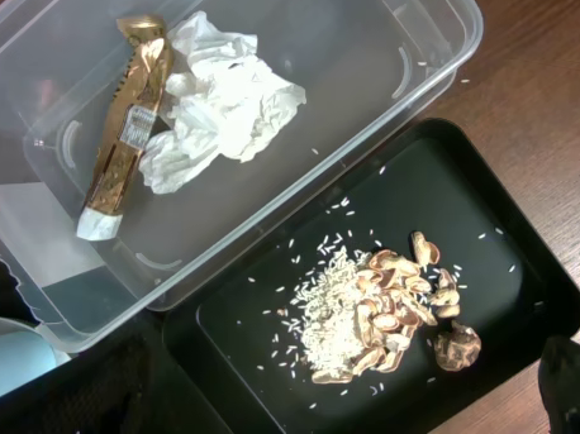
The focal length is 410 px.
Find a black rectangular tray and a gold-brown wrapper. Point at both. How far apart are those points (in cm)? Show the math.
Black rectangular tray: pixel (423, 186), depth ≈ 32.1 cm
Gold-brown wrapper: pixel (138, 94), depth ≈ 30.2 cm
Gap in the image plane ≈ 22.5 cm
Depth gap = 32.1 − 30.2 = 1.9 cm
Total distance = √(gap in the image plane² + depth gap²) = √(22.5² + 1.9²) = 22.6 cm
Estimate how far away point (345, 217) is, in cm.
32.8
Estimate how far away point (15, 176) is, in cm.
30.4
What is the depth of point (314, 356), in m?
0.338
